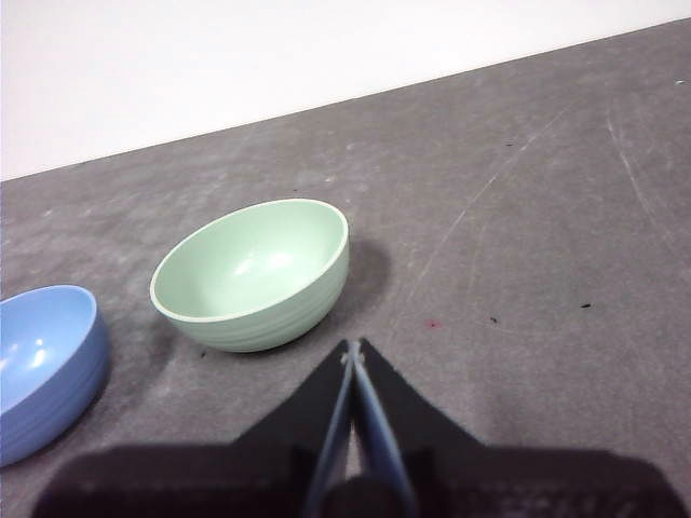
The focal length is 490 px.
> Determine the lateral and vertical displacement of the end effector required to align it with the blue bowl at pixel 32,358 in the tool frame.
Left 0.239m, then down 0.129m.
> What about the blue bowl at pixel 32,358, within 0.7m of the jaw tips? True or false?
True.
